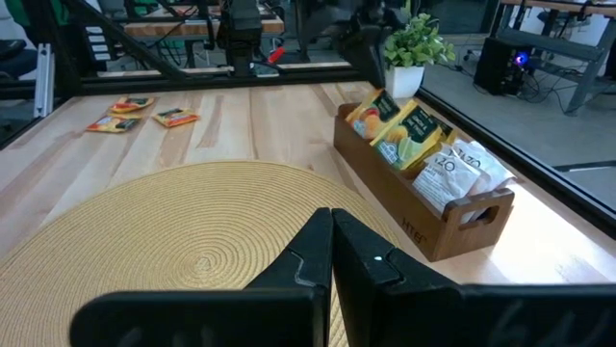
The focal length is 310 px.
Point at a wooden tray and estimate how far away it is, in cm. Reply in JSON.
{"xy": [446, 239], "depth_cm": 28.2}
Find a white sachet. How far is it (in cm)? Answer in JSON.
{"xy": [448, 177], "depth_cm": 29.1}
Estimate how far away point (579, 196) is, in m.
0.353
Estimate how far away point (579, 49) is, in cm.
255.0
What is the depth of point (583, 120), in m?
2.727
